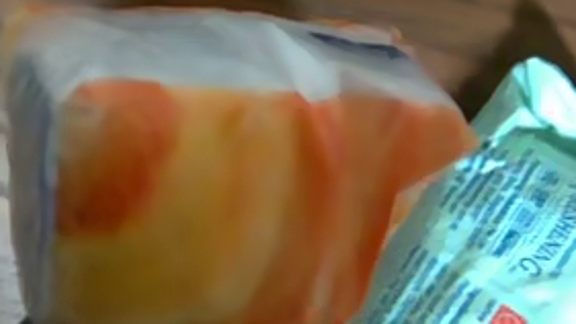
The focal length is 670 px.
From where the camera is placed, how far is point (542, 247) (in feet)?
0.457

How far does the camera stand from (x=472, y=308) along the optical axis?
0.141 metres

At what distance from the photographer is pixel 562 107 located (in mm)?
146

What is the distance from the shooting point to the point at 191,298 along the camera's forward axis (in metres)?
0.066

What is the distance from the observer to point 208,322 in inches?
2.63

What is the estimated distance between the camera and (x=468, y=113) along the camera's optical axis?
0.158 m

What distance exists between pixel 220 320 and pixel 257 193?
1.3 centimetres

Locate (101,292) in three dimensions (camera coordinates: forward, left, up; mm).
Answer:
(63, 18, -12)

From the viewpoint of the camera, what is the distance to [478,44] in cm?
15.2

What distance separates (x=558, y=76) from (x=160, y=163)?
10.8 centimetres

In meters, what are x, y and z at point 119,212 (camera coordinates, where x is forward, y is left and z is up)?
(0.062, 0.016, -0.005)

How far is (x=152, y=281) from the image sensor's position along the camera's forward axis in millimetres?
64

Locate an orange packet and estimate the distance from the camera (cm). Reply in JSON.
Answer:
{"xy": [201, 232], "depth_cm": 6.4}
